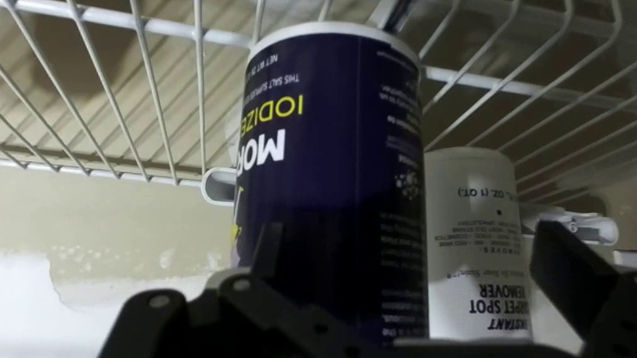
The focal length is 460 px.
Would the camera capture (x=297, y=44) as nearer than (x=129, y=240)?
Yes

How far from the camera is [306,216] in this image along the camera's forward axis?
0.163 m

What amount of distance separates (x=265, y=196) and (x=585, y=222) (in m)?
0.434

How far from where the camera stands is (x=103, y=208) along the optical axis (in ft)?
1.454

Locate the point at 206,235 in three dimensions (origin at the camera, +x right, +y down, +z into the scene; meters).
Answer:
(-0.109, 0.055, 0.453)

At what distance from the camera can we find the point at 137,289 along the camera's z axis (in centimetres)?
42.4

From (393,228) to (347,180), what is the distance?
0.080ft

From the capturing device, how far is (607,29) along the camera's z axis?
19.3 cm

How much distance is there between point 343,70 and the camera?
0.589 ft

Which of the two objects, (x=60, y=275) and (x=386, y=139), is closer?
(x=386, y=139)

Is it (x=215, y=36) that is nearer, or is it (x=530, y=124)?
(x=215, y=36)

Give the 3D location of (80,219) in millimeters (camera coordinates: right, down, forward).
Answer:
(-222, 38, 434)

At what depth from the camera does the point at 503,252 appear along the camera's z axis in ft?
0.933

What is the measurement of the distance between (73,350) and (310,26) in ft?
1.182

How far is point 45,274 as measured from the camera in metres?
0.413

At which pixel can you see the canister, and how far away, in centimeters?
(332, 163), 16.8 centimeters

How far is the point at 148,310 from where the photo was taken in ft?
0.334

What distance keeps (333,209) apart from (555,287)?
0.248ft
